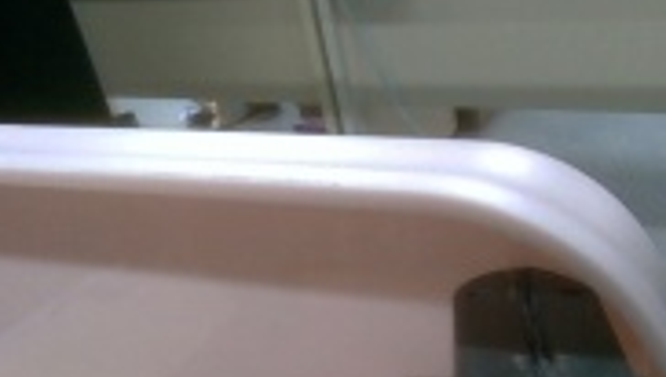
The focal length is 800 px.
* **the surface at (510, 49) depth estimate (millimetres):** 1459
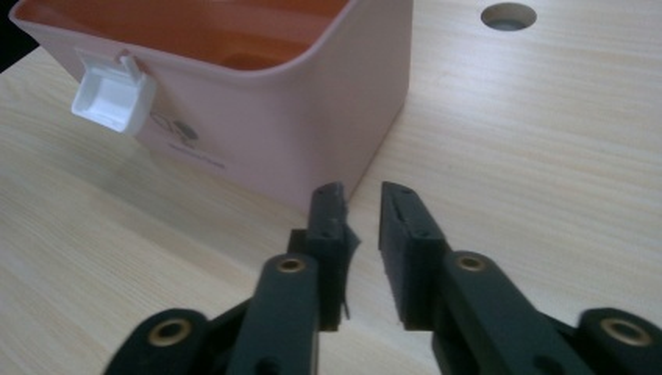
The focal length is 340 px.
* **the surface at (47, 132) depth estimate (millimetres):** 345
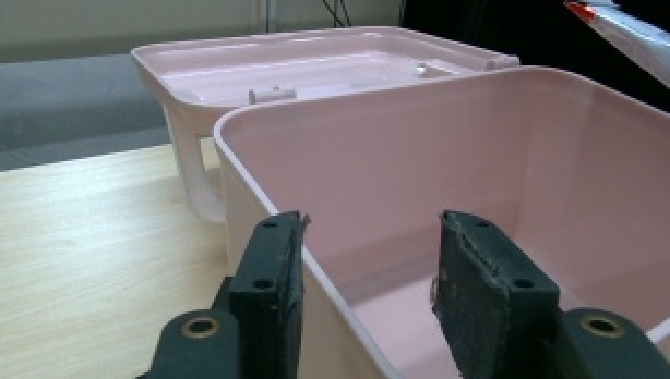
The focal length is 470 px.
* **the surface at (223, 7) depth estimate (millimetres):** 1465
